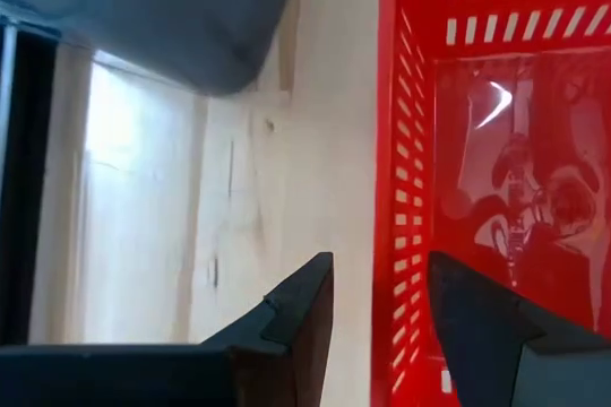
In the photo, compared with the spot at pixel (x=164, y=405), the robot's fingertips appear higher.
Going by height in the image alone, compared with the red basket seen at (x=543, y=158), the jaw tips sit lower.
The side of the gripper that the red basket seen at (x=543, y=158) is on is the right.
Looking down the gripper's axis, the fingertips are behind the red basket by 0.040 m.
